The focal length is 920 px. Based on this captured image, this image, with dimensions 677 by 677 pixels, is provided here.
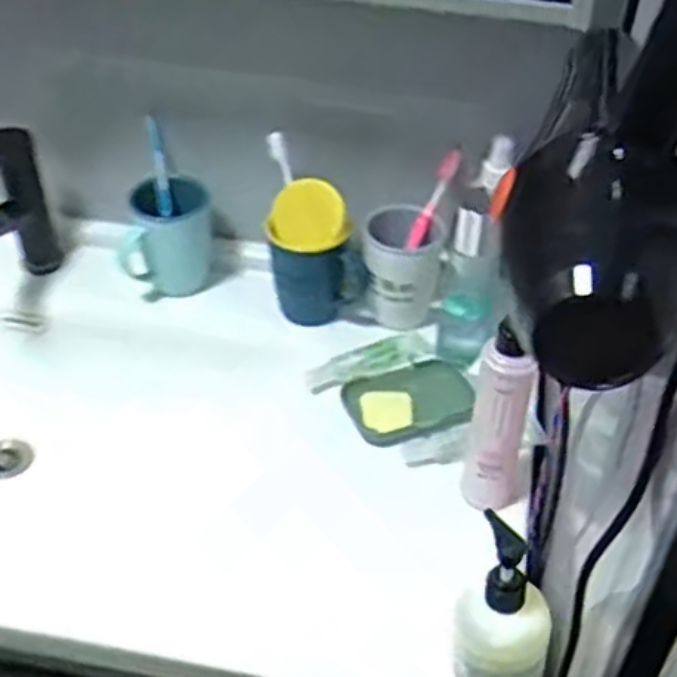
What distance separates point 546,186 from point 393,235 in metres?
0.618

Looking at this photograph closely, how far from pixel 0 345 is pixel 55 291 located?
0.086 meters

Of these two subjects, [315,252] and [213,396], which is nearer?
[315,252]

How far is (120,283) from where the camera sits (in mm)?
1033

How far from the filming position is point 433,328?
968 millimetres

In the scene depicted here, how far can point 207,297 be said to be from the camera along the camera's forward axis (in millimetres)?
1023

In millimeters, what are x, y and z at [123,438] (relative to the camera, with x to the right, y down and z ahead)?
(-246, 115, 1062)

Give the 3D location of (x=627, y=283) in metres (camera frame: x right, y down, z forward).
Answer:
(0.109, -0.021, 0.348)

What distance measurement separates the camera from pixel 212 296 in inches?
40.25

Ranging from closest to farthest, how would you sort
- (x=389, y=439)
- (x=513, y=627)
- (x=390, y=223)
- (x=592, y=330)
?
(x=592, y=330), (x=513, y=627), (x=389, y=439), (x=390, y=223)

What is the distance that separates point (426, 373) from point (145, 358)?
12.96 inches

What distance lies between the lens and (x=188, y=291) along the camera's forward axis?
1026 millimetres

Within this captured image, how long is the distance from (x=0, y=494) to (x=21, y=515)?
0.108 ft

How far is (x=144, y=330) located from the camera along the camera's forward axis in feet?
3.402

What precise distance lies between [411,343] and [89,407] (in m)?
0.377

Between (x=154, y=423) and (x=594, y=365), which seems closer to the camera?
(x=594, y=365)

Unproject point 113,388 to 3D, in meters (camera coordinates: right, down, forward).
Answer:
(-0.256, 0.057, 1.056)

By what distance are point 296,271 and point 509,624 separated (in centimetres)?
46.3

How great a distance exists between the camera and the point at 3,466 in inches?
41.17

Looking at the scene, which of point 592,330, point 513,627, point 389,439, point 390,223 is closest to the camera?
point 592,330

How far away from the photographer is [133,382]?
1053 millimetres

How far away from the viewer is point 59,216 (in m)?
1.122

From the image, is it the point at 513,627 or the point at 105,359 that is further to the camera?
the point at 105,359
